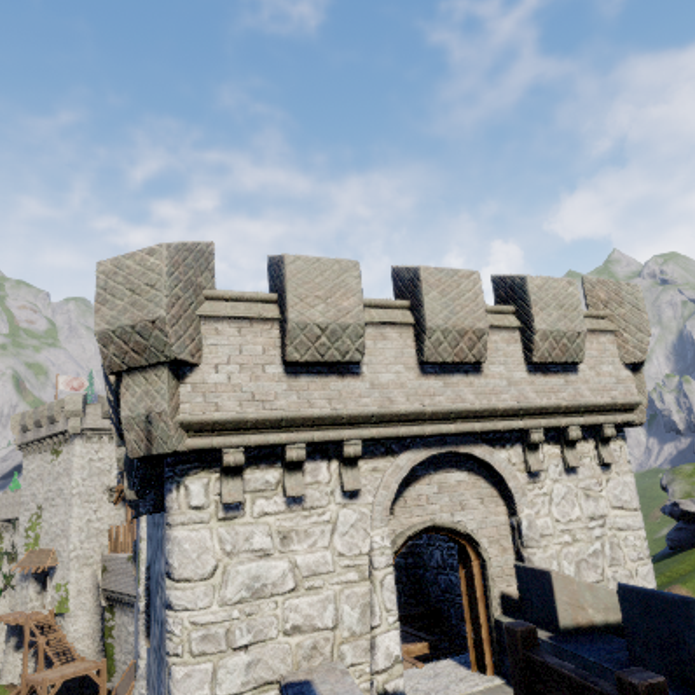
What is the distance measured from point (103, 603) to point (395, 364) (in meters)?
47.5

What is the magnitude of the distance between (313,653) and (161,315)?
18.9ft

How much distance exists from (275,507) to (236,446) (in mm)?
1245

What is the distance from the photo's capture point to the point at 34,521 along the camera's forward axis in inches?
2032

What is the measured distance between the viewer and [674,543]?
5409cm

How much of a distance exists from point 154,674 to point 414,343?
8.61 metres

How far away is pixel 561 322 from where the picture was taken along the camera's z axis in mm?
11208

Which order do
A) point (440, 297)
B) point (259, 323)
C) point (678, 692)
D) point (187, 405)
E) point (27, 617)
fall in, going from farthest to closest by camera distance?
point (27, 617) → point (440, 297) → point (259, 323) → point (187, 405) → point (678, 692)

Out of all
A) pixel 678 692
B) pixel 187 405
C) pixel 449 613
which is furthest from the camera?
pixel 449 613

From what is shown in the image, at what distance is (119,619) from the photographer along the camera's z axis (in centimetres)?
4457

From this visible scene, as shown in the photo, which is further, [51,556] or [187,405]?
[51,556]

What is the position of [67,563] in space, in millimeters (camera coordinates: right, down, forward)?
(-22150, 17316, 46994)

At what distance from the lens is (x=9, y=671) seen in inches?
1944

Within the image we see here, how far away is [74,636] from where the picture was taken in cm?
4500

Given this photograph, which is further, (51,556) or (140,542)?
(51,556)

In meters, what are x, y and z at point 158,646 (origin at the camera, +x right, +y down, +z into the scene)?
(-3.45, 5.56, 10.71)

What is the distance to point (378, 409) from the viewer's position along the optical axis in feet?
32.1

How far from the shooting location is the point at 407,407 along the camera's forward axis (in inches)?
394

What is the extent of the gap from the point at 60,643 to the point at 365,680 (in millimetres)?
44621

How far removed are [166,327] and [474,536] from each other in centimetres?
675

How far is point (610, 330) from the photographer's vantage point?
1228 centimetres

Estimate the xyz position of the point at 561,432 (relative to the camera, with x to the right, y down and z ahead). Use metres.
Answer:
(4.60, 1.82, 11.55)

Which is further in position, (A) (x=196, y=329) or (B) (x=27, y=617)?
(B) (x=27, y=617)
